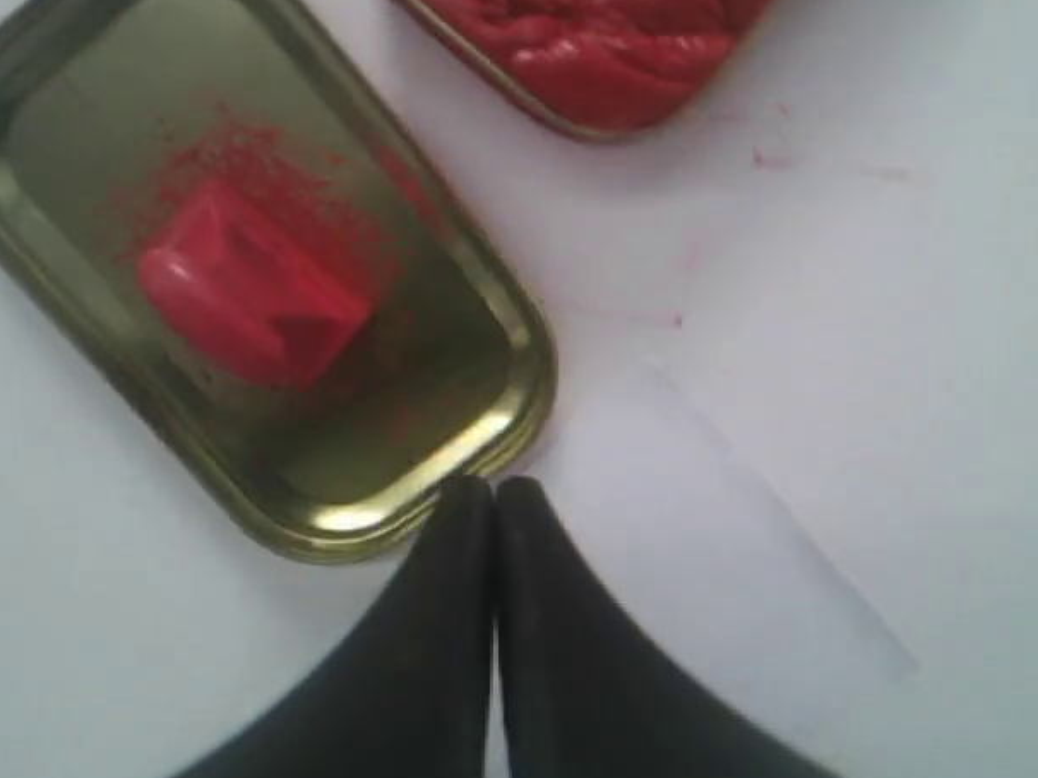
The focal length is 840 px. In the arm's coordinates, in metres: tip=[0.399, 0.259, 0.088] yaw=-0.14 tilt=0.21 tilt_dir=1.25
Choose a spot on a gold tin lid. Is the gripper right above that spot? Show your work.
Gold tin lid: pixel (96, 83)
Spot straight below the gripper: (466, 434)
Gap right in the image ≈ -0.083 m
Gap up in the image ≈ 0.078 m
Image right, in the arm's axes = (cos(yaw), sin(yaw)) = (cos(-0.14), sin(-0.14)) = (0.990, -0.140)
Image up, in the arm's axes = (-sin(yaw), cos(yaw)) = (0.140, 0.990)
Move = gap right * image right + gap up * image up = -0.083 * (0.990, -0.140) + 0.078 * (0.140, 0.990) = (-0.071, 0.089) m
New position = tip + move = (0.399, 0.259) + (-0.071, 0.089) = (0.328, 0.348) m
Length of the move = sqrt((-0.071)^2 + 0.089^2) = 0.114 m
Lined up (within 0.02 m)? 0.114 >= 0.02, so no
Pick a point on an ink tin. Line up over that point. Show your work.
Ink tin: pixel (612, 41)
Spot straight below the gripper: (466, 434)
Gap right in the image ≈ 0.029 m
Gap up in the image ≈ 0.088 m
Image right, in the arm's axes = (cos(yaw), sin(yaw)) = (cos(-0.14), sin(-0.14)) = (0.990, -0.140)
Image up, in the arm's axes = (-sin(yaw), cos(yaw)) = (0.140, 0.990)
Move = gap right * image right + gap up * image up = 0.029 * (0.990, -0.140) + 0.088 * (0.140, 0.990) = (0.041, 0.083) m
New position = tip + move = (0.399, 0.259) + (0.041, 0.083) = (0.440, 0.342) m
Length of the move = sqrt(0.041^2 + 0.083^2) = 0.093 m
Lined up before moving (within 0.02 m)? 0.093 >= 0.02, so no
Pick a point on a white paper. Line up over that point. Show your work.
White paper: pixel (713, 547)
Spot straight below the gripper: (466, 434)
Gap right in the image ≈ 0.060 m
Gap up in the image ≈ -0.027 m
Image right, in the arm's axes = (cos(yaw), sin(yaw)) = (cos(-0.14), sin(-0.14)) = (0.990, -0.140)
Image up, in the arm's axes = (-sin(yaw), cos(yaw)) = (0.140, 0.990)
Move = gap right * image right + gap up * image up = 0.060 * (0.990, -0.140) + (-0.027) * (0.140, 0.990) = (0.056, -0.035) m
New position = tip + move = (0.399, 0.259) + (0.056, -0.035) = (0.455, 0.224) m
Length of the move = sqrt(0.056^2 + (-0.035)^2) = 0.066 m
Lined up before moving (within 0.02 m)? 0.066 >= 0.02, so no
